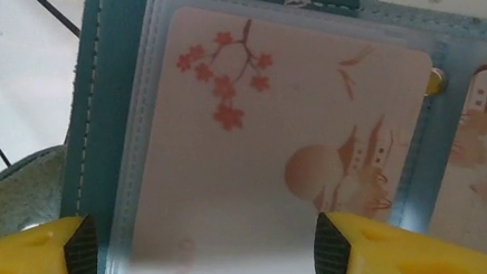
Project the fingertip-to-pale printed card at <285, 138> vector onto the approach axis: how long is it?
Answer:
0.7 centimeters
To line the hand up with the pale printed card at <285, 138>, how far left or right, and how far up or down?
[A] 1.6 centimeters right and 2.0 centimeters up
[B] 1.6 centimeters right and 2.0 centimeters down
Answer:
A
